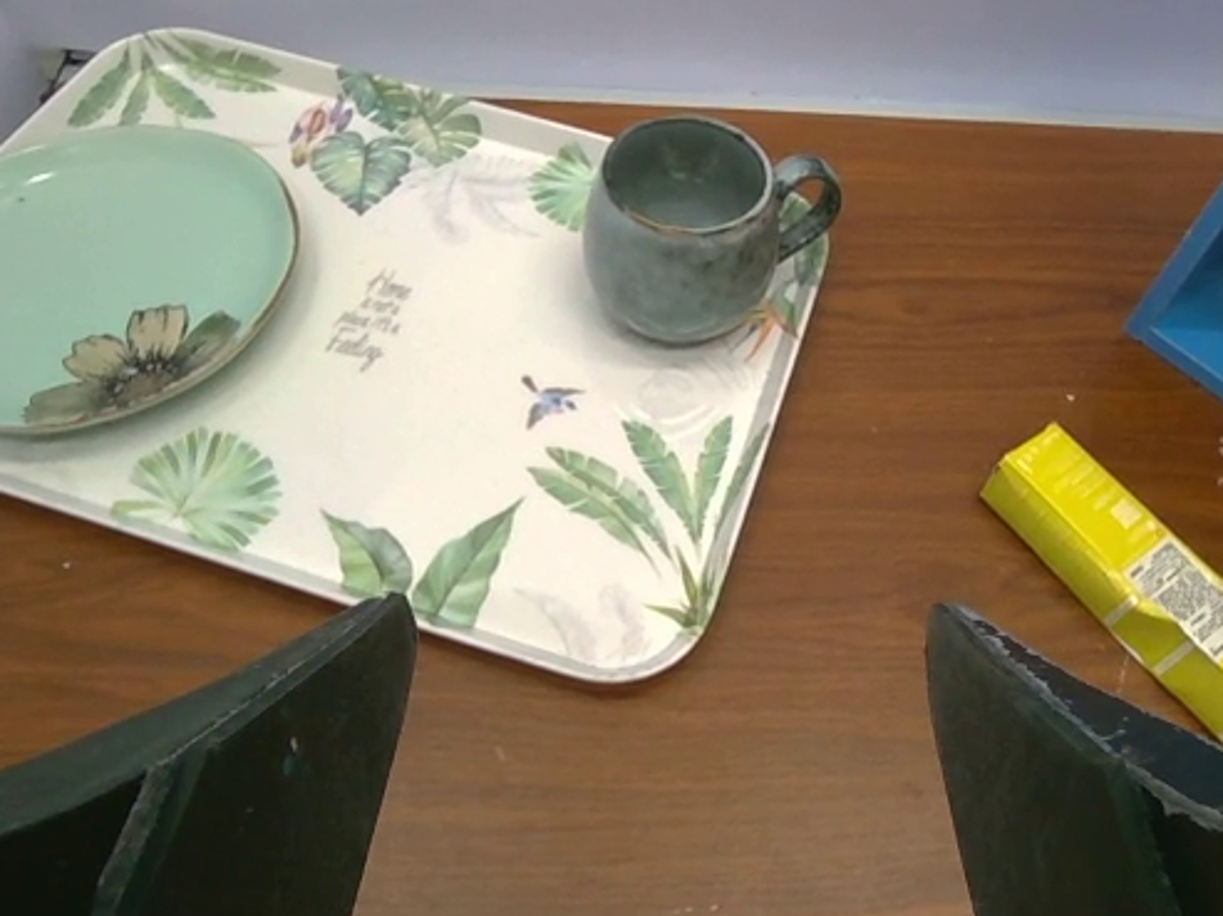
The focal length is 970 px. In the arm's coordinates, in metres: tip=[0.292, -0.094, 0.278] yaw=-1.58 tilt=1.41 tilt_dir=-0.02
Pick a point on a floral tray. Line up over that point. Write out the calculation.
Floral tray: at (437, 430)
Where the gripper would land: (645, 901)
Offset right in the image ≈ -0.106 m
Offset up in the image ≈ 0.206 m
Image right, in the arm's axes = (cos(yaw), sin(yaw)) = (cos(-1.58), sin(-1.58)) = (-0.009, -1.000)
Image up, in the arm's axes = (-sin(yaw), cos(yaw)) = (1.000, -0.009)
Move = offset right × image right + offset up × image up = -0.106 × (-0.009, -1.000) + 0.206 × (1.000, -0.009) = (0.207, 0.104) m
Target = tip + move = (0.292, -0.094) + (0.207, 0.104) = (0.499, 0.010) m
Length of the move = √(0.207² + 0.104²) = 0.232 m
Lined up before moving (within 0.02 m)? 0.232 ≥ 0.02, so no
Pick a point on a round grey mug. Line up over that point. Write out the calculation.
Round grey mug: at (685, 234)
Where the gripper would land: (645, 901)
Offset right in the image ≈ 0.008 m
Offset up in the image ≈ 0.256 m
Image right, in the arm's axes = (cos(yaw), sin(yaw)) = (cos(-1.58), sin(-1.58)) = (-0.009, -1.000)
Image up, in the arm's axes = (-sin(yaw), cos(yaw)) = (1.000, -0.009)
Move = offset right × image right + offset up × image up = 0.008 × (-0.009, -1.000) + 0.256 × (1.000, -0.009) = (0.256, -0.010) m
Target = tip + move = (0.292, -0.094) + (0.256, -0.010) = (0.548, -0.104) m
Length of the move = √(0.256² + (-0.010)²) = 0.256 m
Lined up before moving (within 0.02 m)? 0.256 ≥ 0.02, so no
